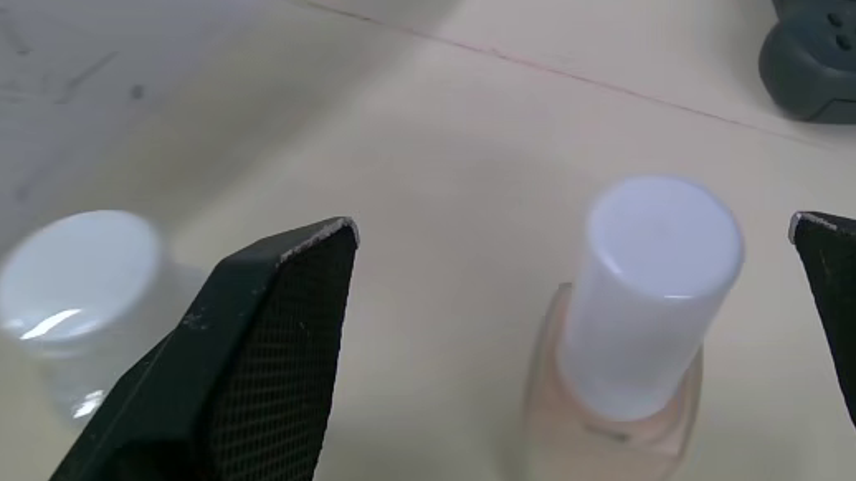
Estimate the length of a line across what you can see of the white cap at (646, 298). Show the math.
Actual size ≈ 2.0 cm
Edges: (583, 265), (706, 329)
Size in the image = sqrt((706 - 583)^2 + (329 - 265)^2) = 139 px
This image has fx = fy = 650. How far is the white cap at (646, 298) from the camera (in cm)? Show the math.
Depth = focal length * actual size / size in the image = 650 * 2.0 / 139 = 9.4 cm
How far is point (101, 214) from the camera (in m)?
0.09
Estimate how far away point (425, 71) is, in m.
0.27
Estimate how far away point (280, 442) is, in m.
0.07
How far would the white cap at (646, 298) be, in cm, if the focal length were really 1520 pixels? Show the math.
Depth = focal length * actual size / size in the image = 1520 * 2.0 / 139 = 21.9 cm
